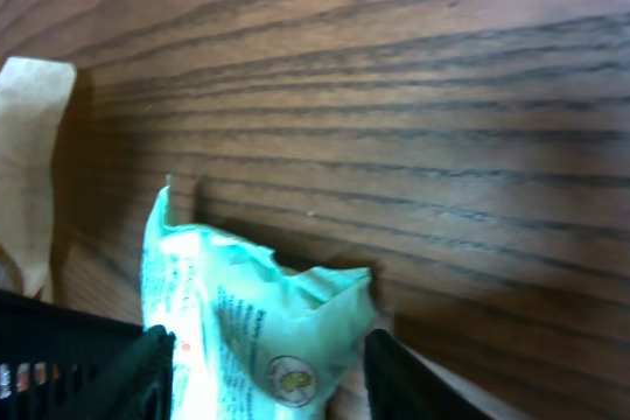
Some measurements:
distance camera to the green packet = 9 centimetres
